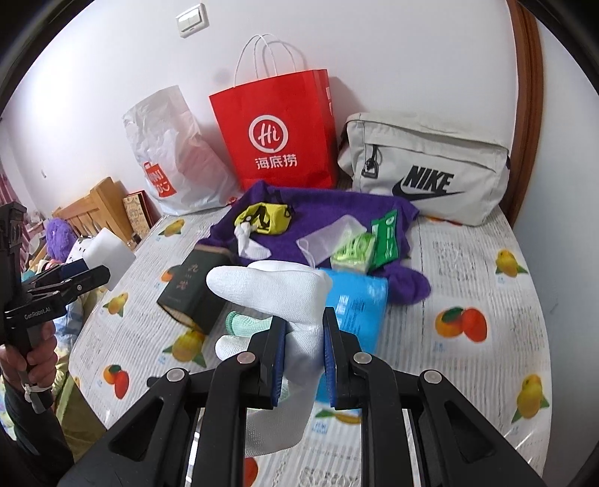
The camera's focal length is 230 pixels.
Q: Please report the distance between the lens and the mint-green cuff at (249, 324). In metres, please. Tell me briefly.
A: From the lens, the mint-green cuff at (249, 324) is about 0.117 metres away.
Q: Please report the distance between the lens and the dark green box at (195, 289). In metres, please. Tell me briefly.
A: From the lens, the dark green box at (195, 289) is about 0.289 metres away.
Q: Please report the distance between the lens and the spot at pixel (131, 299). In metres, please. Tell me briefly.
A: From the lens, the spot at pixel (131, 299) is about 0.380 metres away.
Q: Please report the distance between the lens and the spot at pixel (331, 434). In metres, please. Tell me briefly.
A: From the lens, the spot at pixel (331, 434) is about 0.192 metres away.
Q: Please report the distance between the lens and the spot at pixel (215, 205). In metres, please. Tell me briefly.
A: From the lens, the spot at pixel (215, 205) is about 0.530 metres away.
